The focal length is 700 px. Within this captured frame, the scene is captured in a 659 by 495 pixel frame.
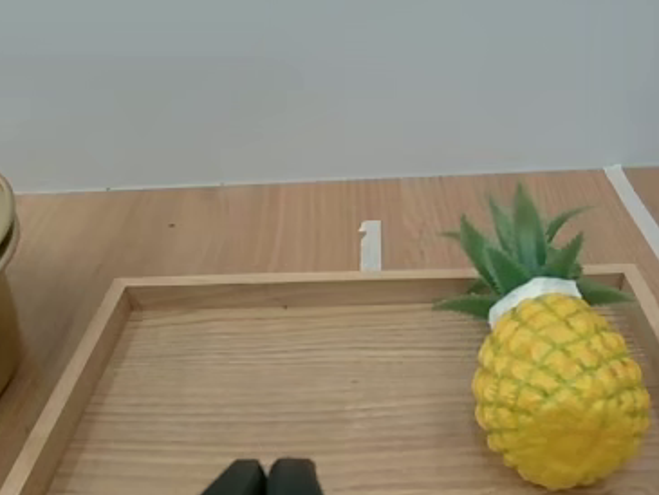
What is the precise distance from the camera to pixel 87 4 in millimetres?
440

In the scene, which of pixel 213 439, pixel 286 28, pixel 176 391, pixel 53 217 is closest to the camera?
pixel 213 439

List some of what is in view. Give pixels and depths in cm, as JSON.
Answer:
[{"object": "pineapple", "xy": [560, 394], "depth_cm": 21.6}]

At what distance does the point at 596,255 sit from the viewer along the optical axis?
1.276ft

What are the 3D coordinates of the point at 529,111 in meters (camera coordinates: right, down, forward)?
(0.131, -0.089, 0.461)

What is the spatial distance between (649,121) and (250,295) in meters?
0.293

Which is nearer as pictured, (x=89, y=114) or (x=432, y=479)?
(x=432, y=479)

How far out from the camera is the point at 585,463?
226mm

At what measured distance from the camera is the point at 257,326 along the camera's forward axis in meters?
0.343

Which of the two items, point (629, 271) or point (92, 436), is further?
point (629, 271)

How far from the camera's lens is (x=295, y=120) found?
47.3 centimetres

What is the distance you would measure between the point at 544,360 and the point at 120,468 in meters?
0.168

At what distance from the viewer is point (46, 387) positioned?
1.087 ft

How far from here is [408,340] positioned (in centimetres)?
32.5

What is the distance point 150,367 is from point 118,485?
6.8cm

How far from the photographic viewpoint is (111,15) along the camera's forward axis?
443mm

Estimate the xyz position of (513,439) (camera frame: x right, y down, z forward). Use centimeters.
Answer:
(6.1, 6.4, 22.8)

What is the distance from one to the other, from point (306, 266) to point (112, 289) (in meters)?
0.107
